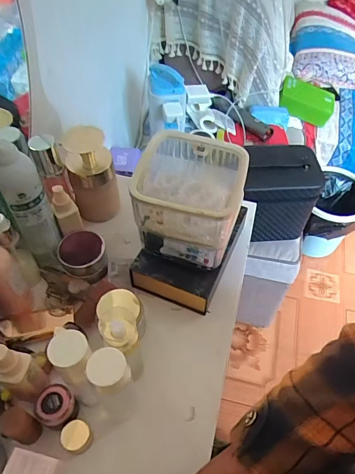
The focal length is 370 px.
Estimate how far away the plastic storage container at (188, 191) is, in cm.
53.9
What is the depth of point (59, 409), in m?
0.454
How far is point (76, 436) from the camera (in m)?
0.453
